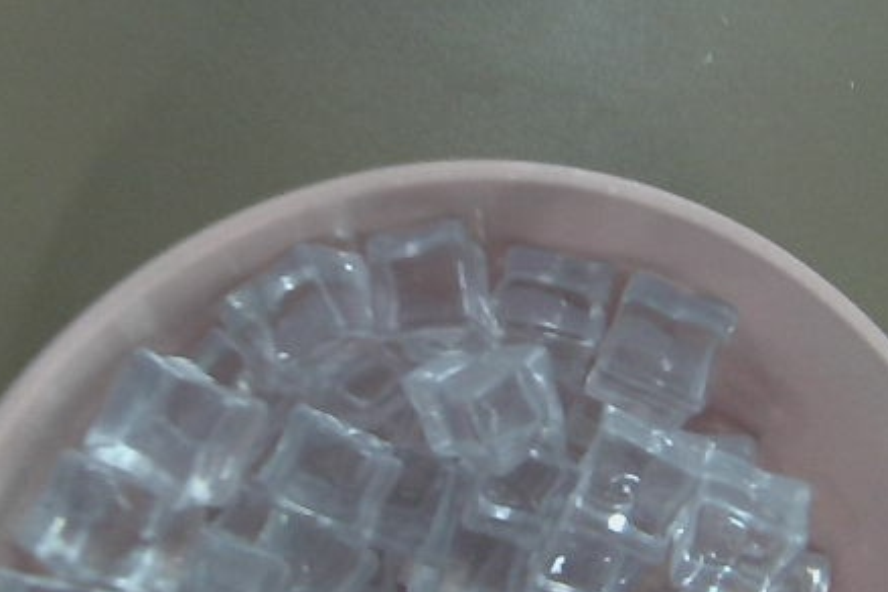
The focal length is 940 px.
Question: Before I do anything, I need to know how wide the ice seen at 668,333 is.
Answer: 2 cm

